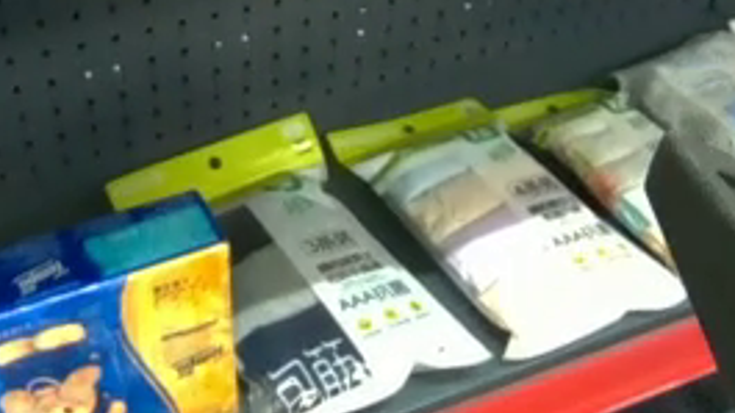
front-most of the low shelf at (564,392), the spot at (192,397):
The spot at (192,397).
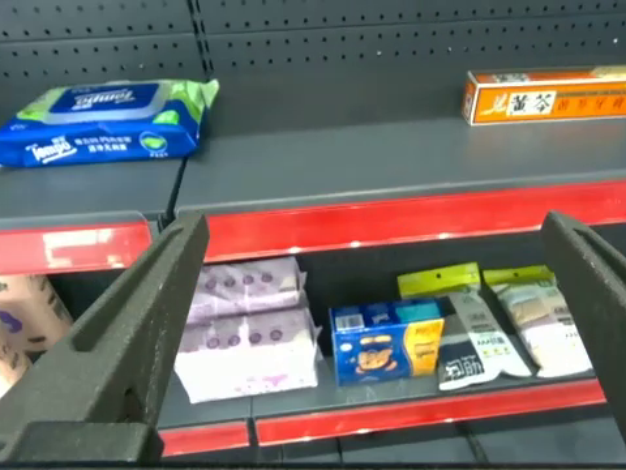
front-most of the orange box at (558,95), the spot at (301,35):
The orange box at (558,95).
